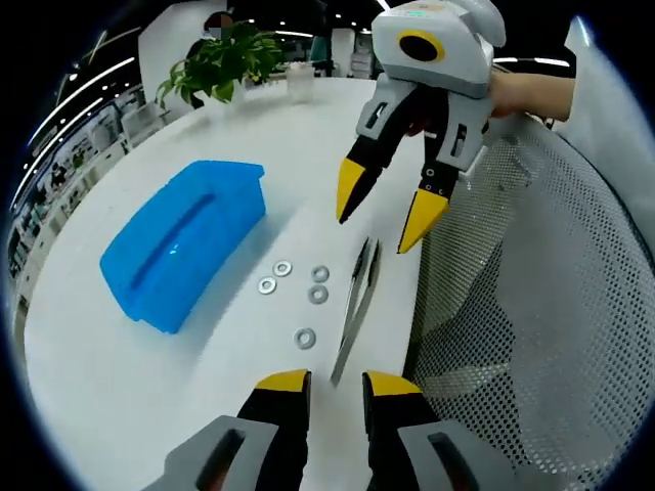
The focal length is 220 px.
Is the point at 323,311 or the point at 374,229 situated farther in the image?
the point at 374,229

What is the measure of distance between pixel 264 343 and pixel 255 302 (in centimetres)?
3.4

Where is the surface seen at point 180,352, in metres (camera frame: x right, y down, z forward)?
(-0.126, 0.067, 0.128)

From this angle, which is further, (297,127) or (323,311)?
(297,127)

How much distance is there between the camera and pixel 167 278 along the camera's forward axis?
0.379 feet

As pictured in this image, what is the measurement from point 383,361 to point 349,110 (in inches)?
22.77

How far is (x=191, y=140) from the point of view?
0.395 m

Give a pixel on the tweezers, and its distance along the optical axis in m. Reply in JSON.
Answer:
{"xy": [354, 289], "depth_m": 0.166}

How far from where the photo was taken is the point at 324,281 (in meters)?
0.170

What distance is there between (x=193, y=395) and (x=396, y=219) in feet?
0.792

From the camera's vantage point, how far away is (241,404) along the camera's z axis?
113 mm

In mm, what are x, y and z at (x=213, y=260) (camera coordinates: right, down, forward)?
(-106, -6, 161)

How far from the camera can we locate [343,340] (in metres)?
0.144

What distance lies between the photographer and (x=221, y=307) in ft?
0.503

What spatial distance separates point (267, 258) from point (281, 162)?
0.178 meters

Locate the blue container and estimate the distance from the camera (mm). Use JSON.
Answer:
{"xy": [184, 240], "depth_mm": 123}

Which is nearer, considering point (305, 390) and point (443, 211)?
point (305, 390)

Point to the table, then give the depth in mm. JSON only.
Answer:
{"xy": [205, 359], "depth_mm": 128}

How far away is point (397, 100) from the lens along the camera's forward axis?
0.119m

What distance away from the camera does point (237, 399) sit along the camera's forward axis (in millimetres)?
115
